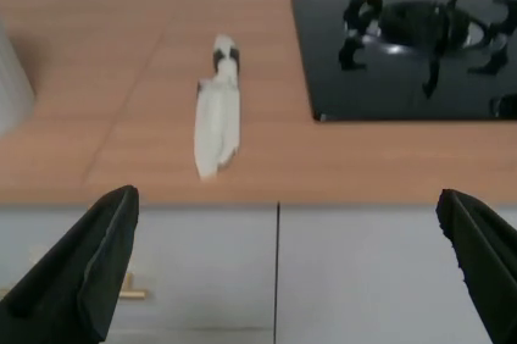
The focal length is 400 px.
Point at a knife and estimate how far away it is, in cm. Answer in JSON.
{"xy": [218, 112], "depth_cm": 37.2}
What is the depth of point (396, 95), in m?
0.424
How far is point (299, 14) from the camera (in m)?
0.622
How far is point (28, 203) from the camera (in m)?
0.318
